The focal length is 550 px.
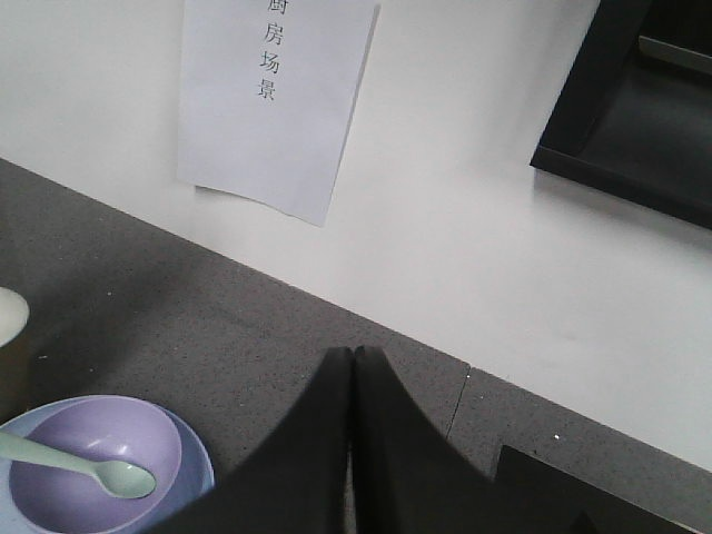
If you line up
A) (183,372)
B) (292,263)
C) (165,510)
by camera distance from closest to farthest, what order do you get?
(165,510)
(183,372)
(292,263)

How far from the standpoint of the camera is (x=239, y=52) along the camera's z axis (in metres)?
0.625

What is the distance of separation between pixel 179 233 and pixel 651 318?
0.620 metres

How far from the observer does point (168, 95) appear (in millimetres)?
704

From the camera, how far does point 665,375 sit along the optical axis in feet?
2.032

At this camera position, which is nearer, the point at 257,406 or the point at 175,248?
the point at 257,406

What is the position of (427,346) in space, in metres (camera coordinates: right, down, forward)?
(0.089, 0.126, 0.724)

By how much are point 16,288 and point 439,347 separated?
1.733 ft

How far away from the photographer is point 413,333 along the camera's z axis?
731mm

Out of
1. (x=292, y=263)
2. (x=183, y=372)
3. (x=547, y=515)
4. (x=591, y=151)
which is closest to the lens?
(x=591, y=151)

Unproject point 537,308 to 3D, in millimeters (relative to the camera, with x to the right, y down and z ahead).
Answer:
(206, 68, 645)

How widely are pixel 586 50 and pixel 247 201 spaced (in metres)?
0.451

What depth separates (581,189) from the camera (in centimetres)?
56.1

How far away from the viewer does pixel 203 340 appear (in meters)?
0.659

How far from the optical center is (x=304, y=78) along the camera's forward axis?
0.617 metres

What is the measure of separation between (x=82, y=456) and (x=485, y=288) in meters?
0.452

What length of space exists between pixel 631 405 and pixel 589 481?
0.112 m

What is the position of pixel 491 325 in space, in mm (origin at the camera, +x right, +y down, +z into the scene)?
(161, 92, 681)

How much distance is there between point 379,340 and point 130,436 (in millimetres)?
314

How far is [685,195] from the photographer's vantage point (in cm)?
47.7

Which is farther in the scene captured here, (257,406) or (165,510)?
(257,406)

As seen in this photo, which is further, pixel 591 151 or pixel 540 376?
pixel 540 376

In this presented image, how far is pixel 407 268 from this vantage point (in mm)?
690
